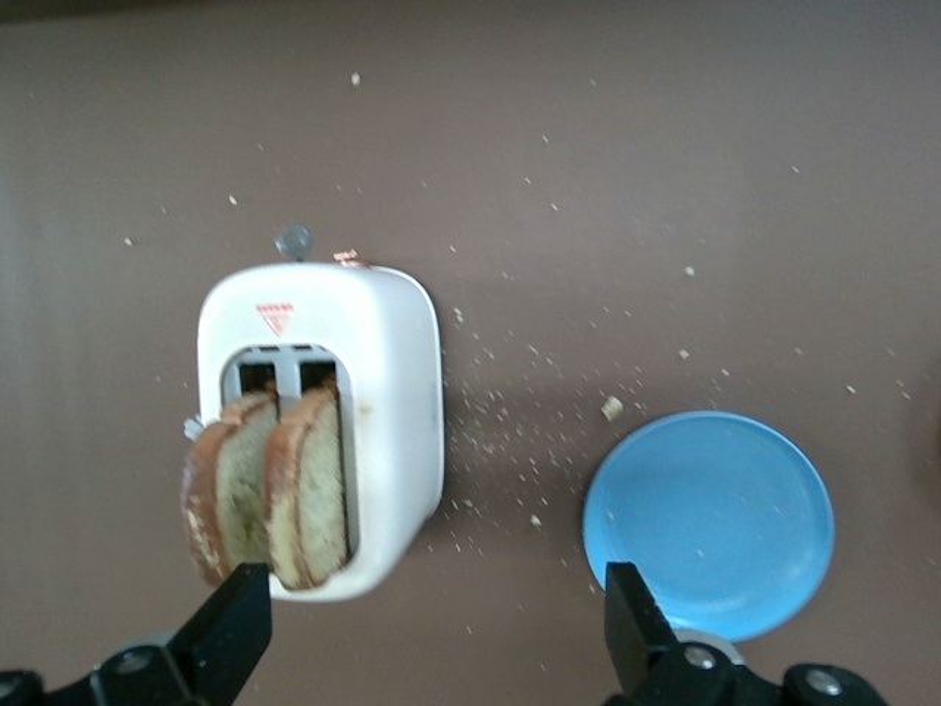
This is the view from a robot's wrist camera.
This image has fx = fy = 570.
The bread slice at <305, 503>: which way does the blue plate at <703, 499> have to move to get there, right or left?
=> Left.
Okay, so there's the bread slice at <305, 503>. Is the blue plate at <703, 499> farther from the camera than that, or closer?
=> Farther.
